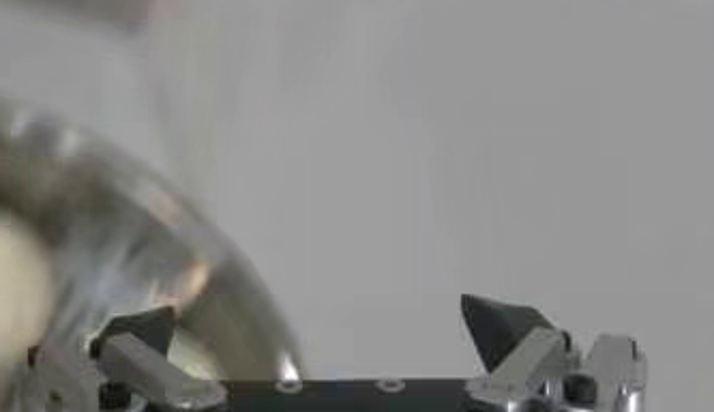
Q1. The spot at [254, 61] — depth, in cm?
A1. Roughly 70.9 cm.

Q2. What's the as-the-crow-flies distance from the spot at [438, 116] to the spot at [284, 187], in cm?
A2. It's about 17.3 cm.

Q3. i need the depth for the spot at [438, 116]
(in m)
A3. 0.555 m from the camera.

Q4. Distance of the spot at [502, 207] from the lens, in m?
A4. I'd say 0.509 m.

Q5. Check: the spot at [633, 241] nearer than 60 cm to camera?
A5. yes

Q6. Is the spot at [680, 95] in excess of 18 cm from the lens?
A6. yes

